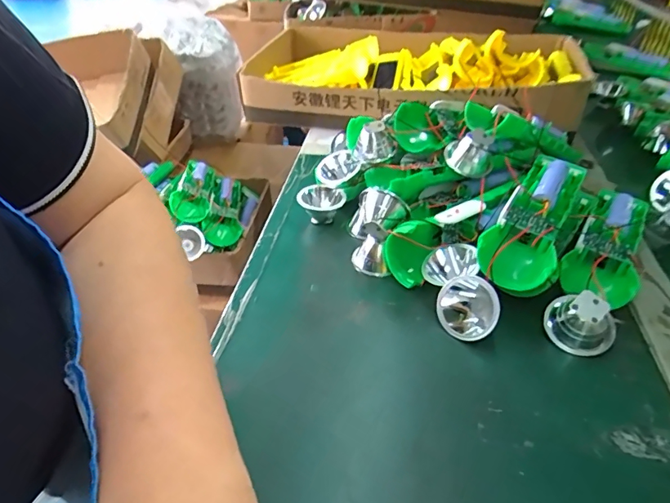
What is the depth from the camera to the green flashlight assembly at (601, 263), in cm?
35.7
